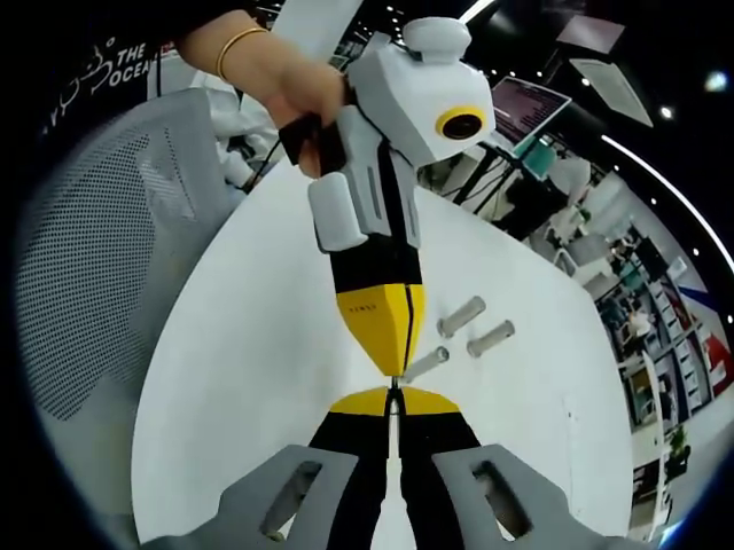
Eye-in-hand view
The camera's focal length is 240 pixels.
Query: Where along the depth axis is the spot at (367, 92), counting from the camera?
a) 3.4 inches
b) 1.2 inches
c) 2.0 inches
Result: a) 3.4 inches
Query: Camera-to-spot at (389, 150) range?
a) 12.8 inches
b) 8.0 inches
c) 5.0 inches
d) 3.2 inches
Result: c) 5.0 inches
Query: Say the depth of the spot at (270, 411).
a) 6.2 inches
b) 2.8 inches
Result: a) 6.2 inches
